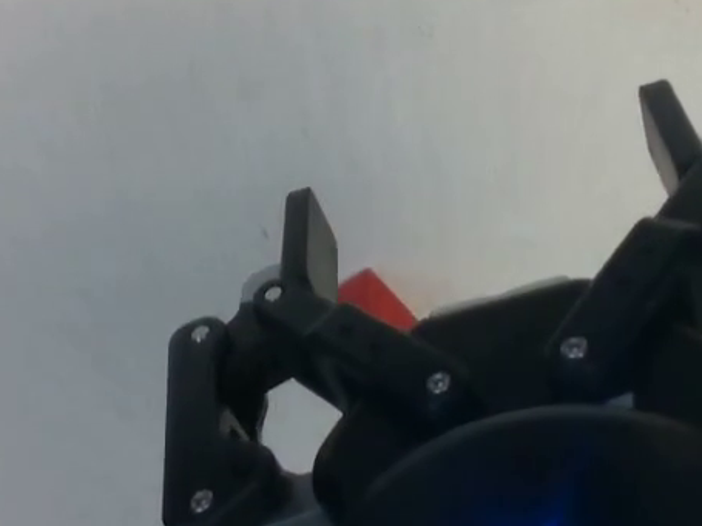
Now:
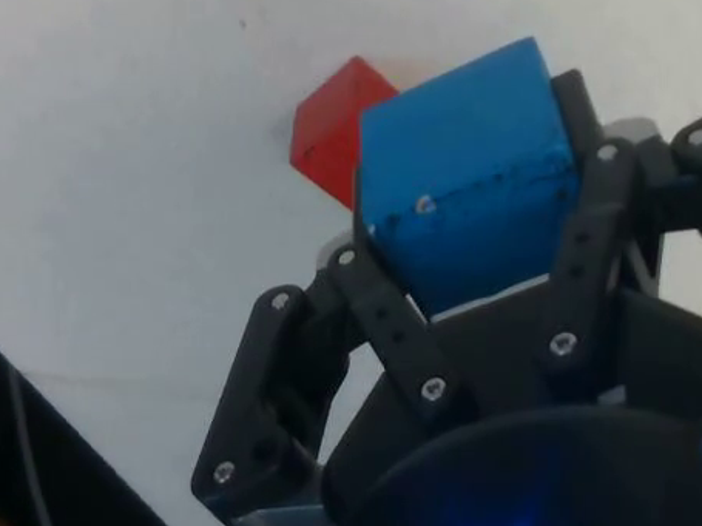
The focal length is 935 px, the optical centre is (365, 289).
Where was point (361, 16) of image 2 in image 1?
[379, 234]
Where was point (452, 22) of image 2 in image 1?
[463, 247]
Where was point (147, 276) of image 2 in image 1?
[107, 460]
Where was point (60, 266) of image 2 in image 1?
[15, 445]
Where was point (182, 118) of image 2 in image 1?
[182, 311]
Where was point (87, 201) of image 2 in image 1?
[61, 383]
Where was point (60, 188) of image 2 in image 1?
[36, 370]
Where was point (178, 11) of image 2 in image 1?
[201, 215]
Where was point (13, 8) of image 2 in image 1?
[30, 198]
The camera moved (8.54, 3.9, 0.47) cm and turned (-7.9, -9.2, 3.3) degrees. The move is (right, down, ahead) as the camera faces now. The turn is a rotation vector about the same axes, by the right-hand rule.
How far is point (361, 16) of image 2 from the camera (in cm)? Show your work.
Same point in image 1: (379, 234)
Lens distortion: small
Corrected for the turn = (379, 234) rotated by (7.9, 9.2, -3.3) degrees = (526, 95)
Parallax in x = 526 - 361 = 165 px
Pixels from centre = 526 - 365 = 161 px
Depth = (focal length · move right - pixels from centre · move ahead) / parallax = (935 · 8.54 - 161 · 0.47) / 165 = (7984.9 - 75.67) / 165 = 7909.23 / 165 = 47.9 cm
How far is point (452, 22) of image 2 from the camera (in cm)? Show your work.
Same point in image 1: (463, 247)
Lens distortion: small
Corrected for the turn = (463, 247) rotated by (7.9, 9.2, -3.3) degrees = (615, 102)
Parallax in x = 615 - 452 = 163 px
Pixels from centre = 615 - 365 = 250 px
Depth = (focal length · move right - pixels from centre · move ahead) / parallax = (935 · 8.54 - 250 · 0.47) / 163 = (7984.9 - 117.5) / 163 = 7867.4 / 163 = 48.3 cm
